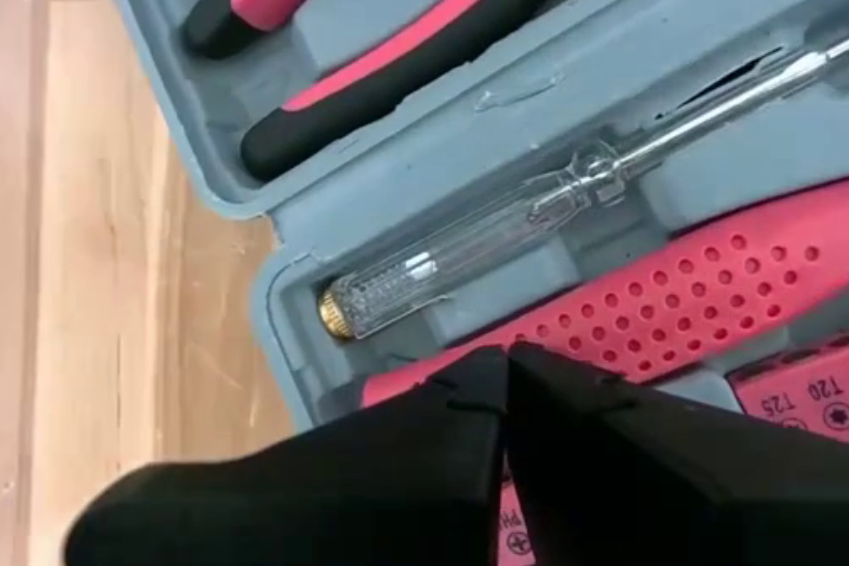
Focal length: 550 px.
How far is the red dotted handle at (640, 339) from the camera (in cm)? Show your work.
True size ≈ 1.8 cm
Opposite edges: (611, 273), (657, 376)
Apparent size = sqrt((657 - 611)^2 + (376 - 273)^2) = 113 px
Distance from the camera = focal length * true size / apparent size = 550 * 1.8 / 113 = 8.8 cm
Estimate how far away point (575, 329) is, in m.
0.091
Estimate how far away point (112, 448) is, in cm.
12.6
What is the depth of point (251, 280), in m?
0.110
